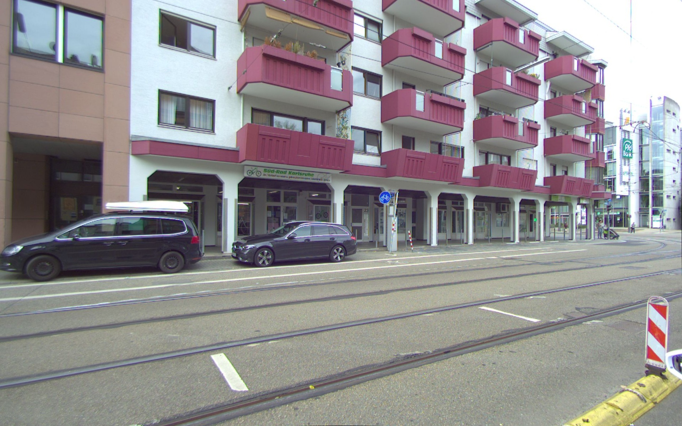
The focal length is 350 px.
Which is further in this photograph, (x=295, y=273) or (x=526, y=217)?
(x=526, y=217)

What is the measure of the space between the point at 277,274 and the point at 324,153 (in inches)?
263

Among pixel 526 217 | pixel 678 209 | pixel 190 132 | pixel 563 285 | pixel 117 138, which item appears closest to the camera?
pixel 563 285

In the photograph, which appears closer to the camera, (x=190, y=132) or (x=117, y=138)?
(x=117, y=138)

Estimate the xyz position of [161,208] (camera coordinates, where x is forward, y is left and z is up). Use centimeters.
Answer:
(1036, 540, 21)

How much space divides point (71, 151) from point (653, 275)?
19629 mm

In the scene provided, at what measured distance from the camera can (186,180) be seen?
648 inches

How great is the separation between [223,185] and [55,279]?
20.3ft

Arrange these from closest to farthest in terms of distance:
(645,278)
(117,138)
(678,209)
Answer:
(645,278), (117,138), (678,209)

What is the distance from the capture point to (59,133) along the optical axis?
10889mm

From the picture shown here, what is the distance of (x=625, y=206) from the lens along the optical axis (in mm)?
72177

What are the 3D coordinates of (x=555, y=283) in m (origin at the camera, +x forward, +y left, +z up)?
(8.15, -4.92, -1.51)

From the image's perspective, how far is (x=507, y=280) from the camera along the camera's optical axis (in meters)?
8.33

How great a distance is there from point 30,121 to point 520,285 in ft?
46.7

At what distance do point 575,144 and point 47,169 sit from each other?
31.6 meters

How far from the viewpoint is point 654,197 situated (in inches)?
2947

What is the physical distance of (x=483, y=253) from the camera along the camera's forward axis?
591 inches

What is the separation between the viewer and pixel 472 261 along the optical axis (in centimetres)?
1220

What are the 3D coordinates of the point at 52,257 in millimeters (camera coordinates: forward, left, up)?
(8920, 7437, -1018)

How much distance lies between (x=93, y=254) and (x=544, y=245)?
840 inches

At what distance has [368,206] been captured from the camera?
22414 mm

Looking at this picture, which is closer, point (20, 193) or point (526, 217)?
point (20, 193)

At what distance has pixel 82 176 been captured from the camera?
1719 centimetres
